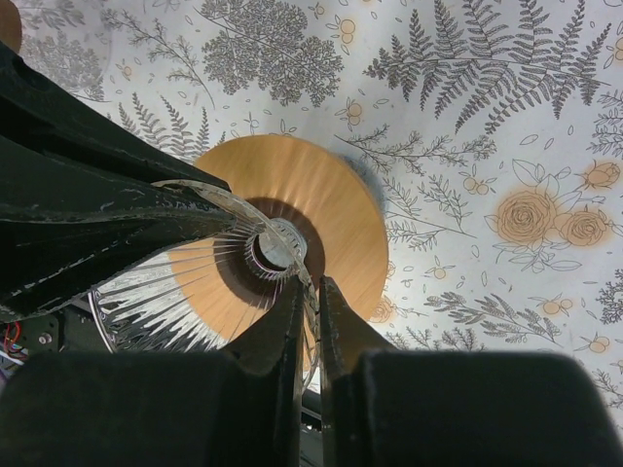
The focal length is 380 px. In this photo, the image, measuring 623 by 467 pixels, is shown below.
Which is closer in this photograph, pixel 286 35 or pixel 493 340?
pixel 286 35

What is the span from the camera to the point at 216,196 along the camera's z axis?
14.5 centimetres

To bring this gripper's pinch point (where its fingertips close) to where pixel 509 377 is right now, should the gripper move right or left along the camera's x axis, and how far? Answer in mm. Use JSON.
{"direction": "right", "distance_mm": 18}

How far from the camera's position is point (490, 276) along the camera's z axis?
1.008 feet

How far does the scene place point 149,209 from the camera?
0.375 feet

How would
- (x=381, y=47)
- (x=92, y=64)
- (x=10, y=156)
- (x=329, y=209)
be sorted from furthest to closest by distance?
(x=92, y=64) > (x=381, y=47) > (x=329, y=209) > (x=10, y=156)

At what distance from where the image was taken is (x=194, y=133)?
0.34m

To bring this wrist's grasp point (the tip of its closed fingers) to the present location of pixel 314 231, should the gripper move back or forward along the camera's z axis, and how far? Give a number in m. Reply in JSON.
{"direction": "forward", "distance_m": 0.030}

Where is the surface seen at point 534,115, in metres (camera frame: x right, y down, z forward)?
(0.155, -0.087, 0.267)

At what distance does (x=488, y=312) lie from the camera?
31.6 cm

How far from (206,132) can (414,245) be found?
0.675 feet

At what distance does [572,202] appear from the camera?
27.6cm

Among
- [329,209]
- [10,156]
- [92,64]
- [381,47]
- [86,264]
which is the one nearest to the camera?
[10,156]

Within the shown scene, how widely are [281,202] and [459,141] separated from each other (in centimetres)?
17.2

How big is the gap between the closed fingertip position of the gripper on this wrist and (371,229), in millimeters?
43

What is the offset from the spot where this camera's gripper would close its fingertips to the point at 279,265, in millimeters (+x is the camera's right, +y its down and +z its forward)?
(-17, -5, 58)

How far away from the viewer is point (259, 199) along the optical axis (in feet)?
0.60

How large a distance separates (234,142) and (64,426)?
0.539ft

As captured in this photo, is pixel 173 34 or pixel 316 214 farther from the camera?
pixel 173 34

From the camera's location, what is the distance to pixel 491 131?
277 mm

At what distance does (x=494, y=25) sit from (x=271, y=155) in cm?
19.6

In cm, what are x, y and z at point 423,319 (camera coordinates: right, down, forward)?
(9.5, 7.2, 33.3)

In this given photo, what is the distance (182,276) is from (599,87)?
29.2 cm

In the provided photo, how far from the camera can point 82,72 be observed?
35.5 cm

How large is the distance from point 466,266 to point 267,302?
0.604 ft

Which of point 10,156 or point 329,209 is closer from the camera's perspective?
point 10,156

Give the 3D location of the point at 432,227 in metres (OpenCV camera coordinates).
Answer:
(0.095, -0.008, 0.308)
